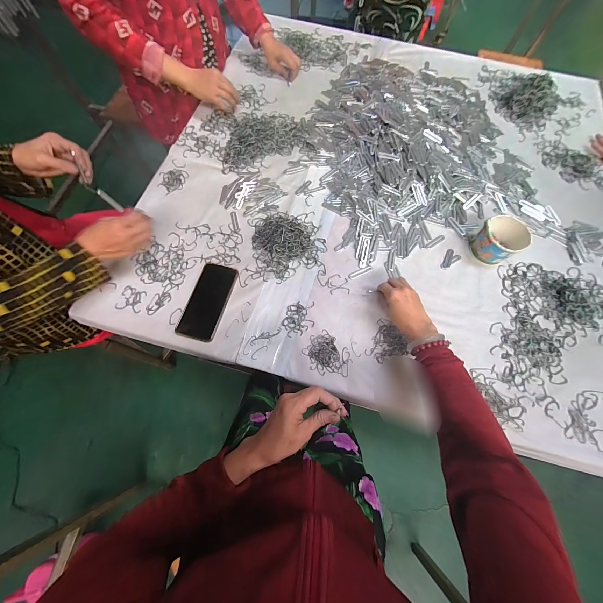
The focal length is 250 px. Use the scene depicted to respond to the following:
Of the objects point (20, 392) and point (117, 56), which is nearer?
point (117, 56)

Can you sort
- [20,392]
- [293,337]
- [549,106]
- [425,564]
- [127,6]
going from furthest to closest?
[20,392]
[425,564]
[549,106]
[127,6]
[293,337]

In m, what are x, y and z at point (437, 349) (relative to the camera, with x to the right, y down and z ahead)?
(0.217, 0.077, 0.407)

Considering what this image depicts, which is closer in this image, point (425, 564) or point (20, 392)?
point (425, 564)

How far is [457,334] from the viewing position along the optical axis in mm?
535

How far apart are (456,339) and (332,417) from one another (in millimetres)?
358

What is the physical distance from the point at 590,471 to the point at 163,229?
99.9 centimetres

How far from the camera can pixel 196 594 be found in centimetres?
20.4

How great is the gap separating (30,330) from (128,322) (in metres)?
0.205

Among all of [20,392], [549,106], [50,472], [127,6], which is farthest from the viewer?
[20,392]

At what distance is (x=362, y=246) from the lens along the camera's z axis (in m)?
0.596

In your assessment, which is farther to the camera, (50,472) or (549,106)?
(50,472)

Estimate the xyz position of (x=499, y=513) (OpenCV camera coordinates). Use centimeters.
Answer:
(19.7, 21.1, 25.3)

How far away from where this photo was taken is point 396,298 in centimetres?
45.9

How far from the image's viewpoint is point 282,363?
0.505 m

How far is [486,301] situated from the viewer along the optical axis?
1.855 ft

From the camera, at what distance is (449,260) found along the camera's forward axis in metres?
0.597

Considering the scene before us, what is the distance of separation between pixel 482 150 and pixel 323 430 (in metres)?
0.911

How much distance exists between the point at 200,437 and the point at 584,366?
1.337 meters

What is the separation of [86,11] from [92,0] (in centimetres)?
2.4

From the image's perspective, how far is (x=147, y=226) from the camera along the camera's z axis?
0.500 meters

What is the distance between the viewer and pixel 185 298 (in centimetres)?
54.3

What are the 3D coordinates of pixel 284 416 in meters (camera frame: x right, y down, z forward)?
(-0.021, 0.142, 0.315)
